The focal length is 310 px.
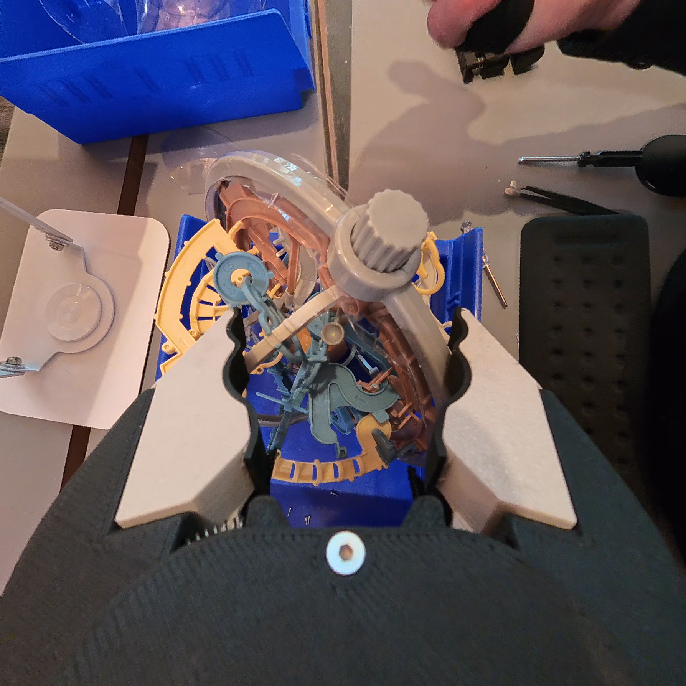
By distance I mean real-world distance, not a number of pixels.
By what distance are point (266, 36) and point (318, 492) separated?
0.397 m

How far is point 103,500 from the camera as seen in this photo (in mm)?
62

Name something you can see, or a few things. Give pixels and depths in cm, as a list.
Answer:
- small blue bin (464, 273): 21.7 cm
- screwdriver (617, 157): 28.5 cm
- large blue bin (151, 82): 28.8 cm
- ribbed knob (394, 233): 8.5 cm

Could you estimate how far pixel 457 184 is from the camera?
0.312 meters

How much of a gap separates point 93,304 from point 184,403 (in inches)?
13.11

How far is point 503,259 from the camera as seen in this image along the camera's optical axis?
30.0cm

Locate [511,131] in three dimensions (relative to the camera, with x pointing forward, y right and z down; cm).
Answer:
(31.2, 17.4, -21.8)

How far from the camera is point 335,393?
0.140 metres

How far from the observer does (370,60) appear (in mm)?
336

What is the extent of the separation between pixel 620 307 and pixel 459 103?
0.258 meters

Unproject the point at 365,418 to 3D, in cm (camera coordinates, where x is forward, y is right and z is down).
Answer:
(14.5, 1.1, 3.5)

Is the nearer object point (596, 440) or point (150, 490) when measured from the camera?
point (150, 490)

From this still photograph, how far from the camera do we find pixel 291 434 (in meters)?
0.277

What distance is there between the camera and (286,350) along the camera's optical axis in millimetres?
125

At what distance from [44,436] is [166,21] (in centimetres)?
44.1

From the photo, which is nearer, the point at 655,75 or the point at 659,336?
the point at 659,336

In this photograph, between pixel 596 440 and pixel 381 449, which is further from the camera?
pixel 596 440

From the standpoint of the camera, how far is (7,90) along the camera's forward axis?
28.2 cm
